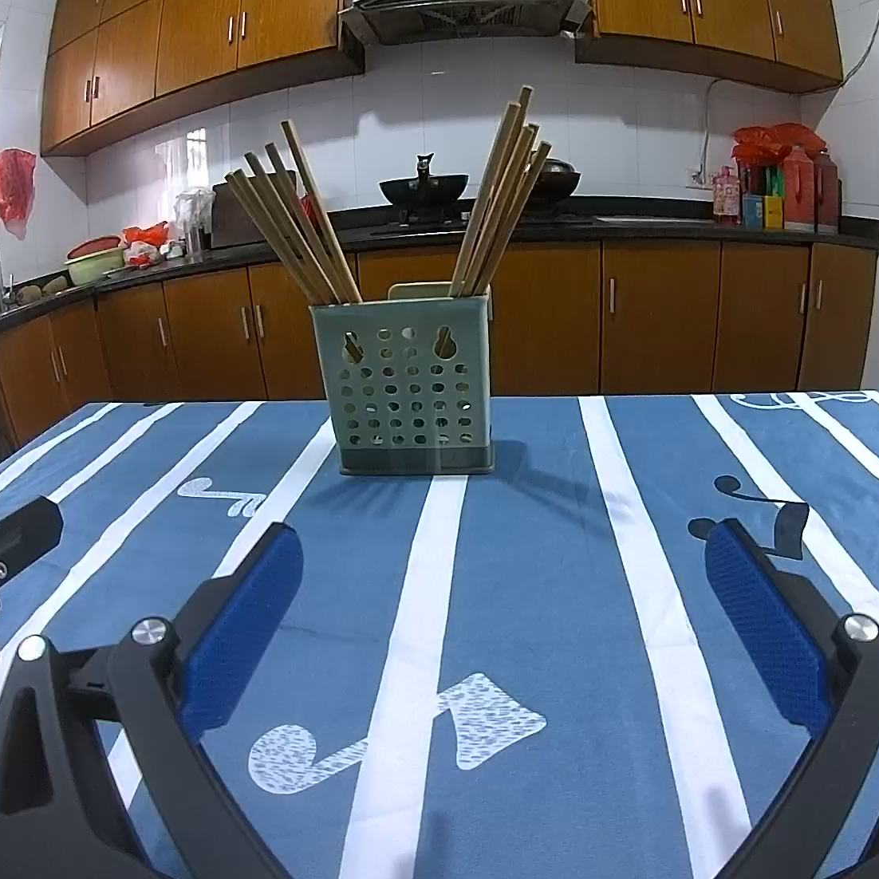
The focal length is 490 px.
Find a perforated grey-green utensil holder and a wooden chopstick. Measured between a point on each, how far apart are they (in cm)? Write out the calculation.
Perforated grey-green utensil holder: at (407, 359), depth ≈ 35.4 cm
Wooden chopstick: at (349, 283), depth ≈ 32.6 cm
Gap across the image ≈ 6.4 cm
Depth gap = 35.4 − 32.6 = 2.8 cm
Straight-line distance = √(gap across the image² + depth gap²) = √(6.4² + 2.8²) = 7.0 cm
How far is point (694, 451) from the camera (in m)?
0.41
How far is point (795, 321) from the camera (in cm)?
154.9
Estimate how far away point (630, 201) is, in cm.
192.5
